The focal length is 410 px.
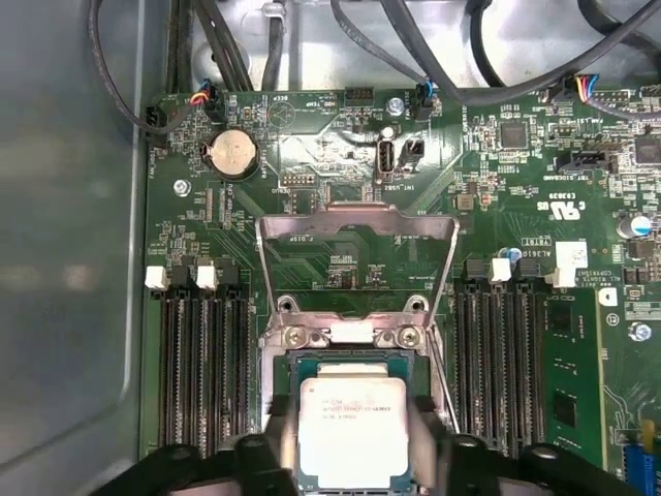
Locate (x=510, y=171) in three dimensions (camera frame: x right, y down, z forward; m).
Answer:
(0.079, -0.036, 0.178)

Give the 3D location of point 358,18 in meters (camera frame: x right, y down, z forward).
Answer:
(0.015, -0.115, 0.199)

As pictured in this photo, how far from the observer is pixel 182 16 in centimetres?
20.2

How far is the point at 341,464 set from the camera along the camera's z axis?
160 mm

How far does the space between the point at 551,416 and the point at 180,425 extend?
0.150m

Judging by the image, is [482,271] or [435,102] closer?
[482,271]

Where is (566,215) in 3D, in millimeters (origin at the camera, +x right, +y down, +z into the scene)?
(103, -16, 175)

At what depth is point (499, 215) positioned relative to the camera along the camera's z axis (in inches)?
6.93

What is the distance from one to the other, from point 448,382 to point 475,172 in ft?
0.297

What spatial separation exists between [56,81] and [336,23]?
12.9cm

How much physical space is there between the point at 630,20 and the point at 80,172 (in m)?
0.219

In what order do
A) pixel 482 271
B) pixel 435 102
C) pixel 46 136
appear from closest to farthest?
pixel 46 136 → pixel 482 271 → pixel 435 102

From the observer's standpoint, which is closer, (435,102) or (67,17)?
(67,17)

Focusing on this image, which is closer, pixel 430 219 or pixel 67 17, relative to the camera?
pixel 67 17

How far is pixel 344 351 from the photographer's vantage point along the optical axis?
6.64 inches

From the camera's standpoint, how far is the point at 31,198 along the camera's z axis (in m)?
0.117

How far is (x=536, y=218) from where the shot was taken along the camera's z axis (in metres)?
0.175

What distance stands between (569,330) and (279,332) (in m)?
0.111

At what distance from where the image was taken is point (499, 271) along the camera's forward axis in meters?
0.156

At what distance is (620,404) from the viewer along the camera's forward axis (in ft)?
0.550

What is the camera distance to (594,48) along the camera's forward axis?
16.7 centimetres

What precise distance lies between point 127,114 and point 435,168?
127 mm

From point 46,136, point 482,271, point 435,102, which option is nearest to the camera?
point 46,136
